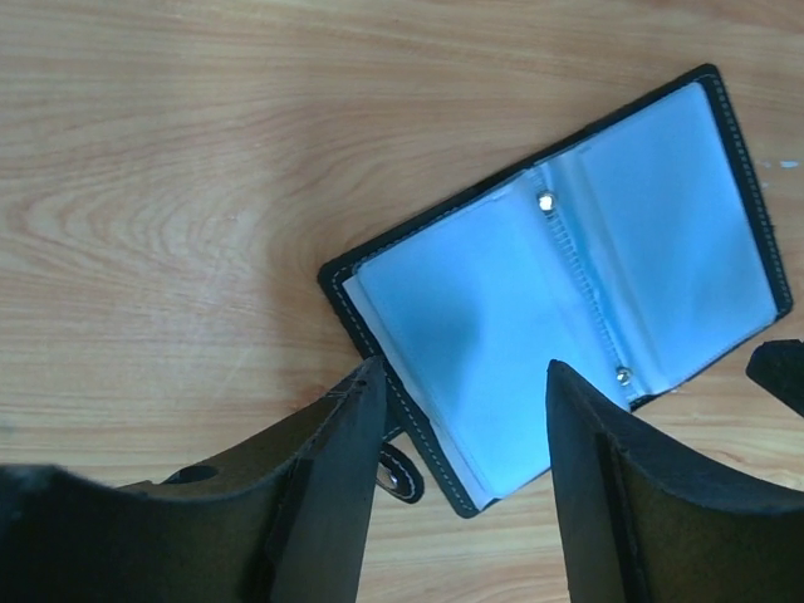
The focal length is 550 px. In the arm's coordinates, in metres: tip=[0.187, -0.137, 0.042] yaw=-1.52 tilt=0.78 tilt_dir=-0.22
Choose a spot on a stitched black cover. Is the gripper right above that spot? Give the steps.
Stitched black cover: pixel (410, 417)
Spot straight below the gripper: (441, 347)
Error right in the picture ≈ -0.010 m
Error up in the picture ≈ -0.024 m
Picture right, in the arm's axes = (cos(yaw), sin(yaw)) = (cos(-1.52), sin(-1.52)) = (0.051, -0.999)
Picture up, in the arm's axes = (-sin(yaw), cos(yaw)) = (0.999, 0.051)
Move = error right × picture right + error up × picture up = -0.010 × (0.051, -0.999) + (-0.024) × (0.999, 0.051) = (-0.024, 0.009) m
New position = tip + move = (0.187, -0.137) + (-0.024, 0.009) = (0.163, -0.128) m
Distance to move = √((-0.024)² + 0.009²) = 0.026 m
Lined up (within 0.02 m)? 0.026 ≥ 0.02, so no
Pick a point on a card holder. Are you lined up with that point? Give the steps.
Card holder: pixel (594, 263)
Spot straight below the gripper: (441, 347)
Error right in the picture ≈ 0.053 m
Error up in the picture ≈ 0.028 m
Picture right, in the arm's axes = (cos(yaw), sin(yaw)) = (cos(-1.52), sin(-1.52)) = (0.051, -0.999)
Picture up, in the arm's axes = (-sin(yaw), cos(yaw)) = (0.999, 0.051)
Move = error right × picture right + error up × picture up = 0.053 × (0.051, -0.999) + 0.028 × (0.999, 0.051) = (0.031, -0.052) m
New position = tip + move = (0.187, -0.137) + (0.031, -0.052) = (0.218, -0.189) m
Distance to move = √(0.031² + (-0.052)²) = 0.061 m
Lined up (within 0.02 m)? 0.061 ≥ 0.02, so no
